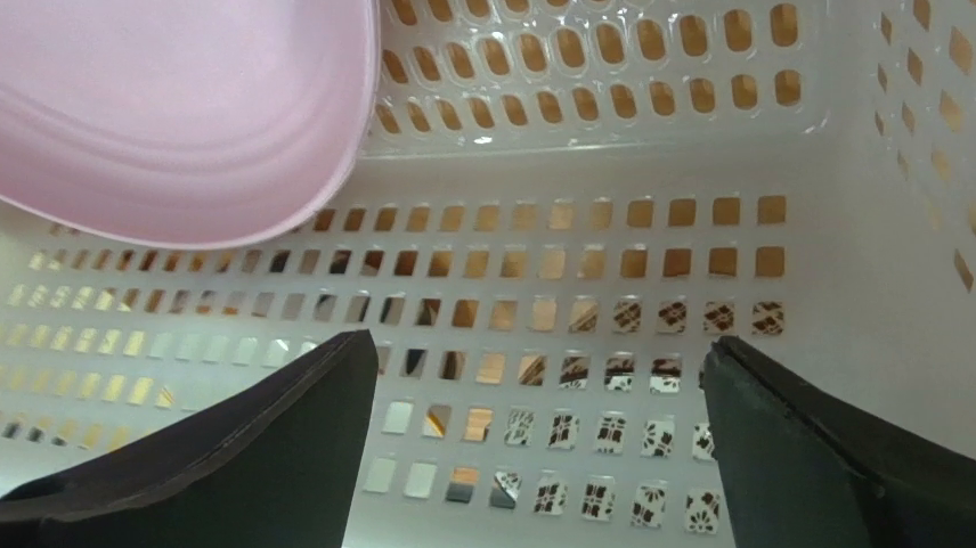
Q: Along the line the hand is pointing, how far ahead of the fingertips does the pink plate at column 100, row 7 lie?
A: 9.6 centimeters.
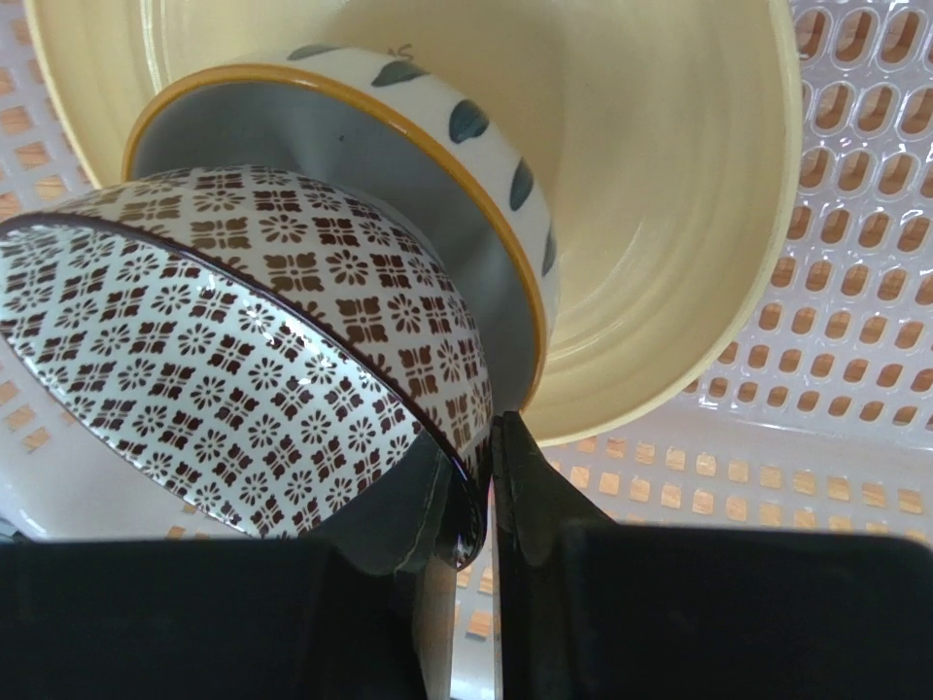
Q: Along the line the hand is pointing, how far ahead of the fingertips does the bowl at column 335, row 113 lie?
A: 2.6 centimeters.
